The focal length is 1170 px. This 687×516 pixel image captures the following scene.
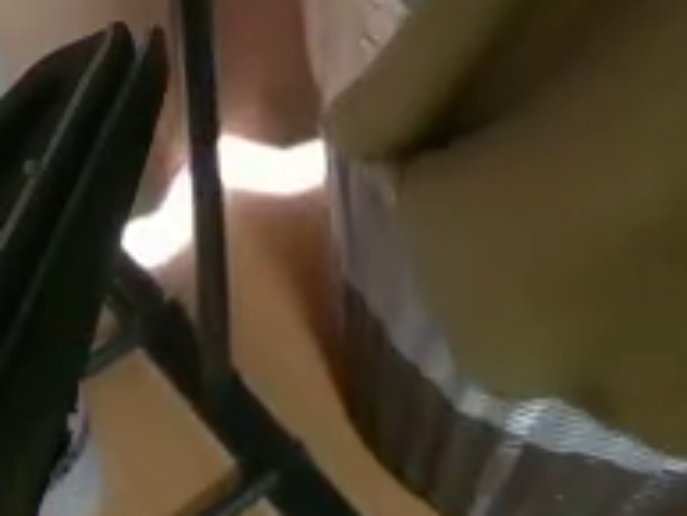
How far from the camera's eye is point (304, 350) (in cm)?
98.8

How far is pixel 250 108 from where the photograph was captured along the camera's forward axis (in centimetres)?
98.5

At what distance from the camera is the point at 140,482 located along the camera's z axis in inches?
35.89

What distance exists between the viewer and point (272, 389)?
97.1 centimetres

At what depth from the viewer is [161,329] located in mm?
962

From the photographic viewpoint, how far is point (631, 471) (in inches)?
28.47

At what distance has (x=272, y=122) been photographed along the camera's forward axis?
1011 millimetres

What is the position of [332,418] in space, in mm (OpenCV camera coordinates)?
(-6, 125, 961)

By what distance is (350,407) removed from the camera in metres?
0.934

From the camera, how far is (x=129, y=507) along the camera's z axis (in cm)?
90.0

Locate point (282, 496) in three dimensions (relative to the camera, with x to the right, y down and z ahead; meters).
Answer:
(-0.042, 0.174, 0.906)
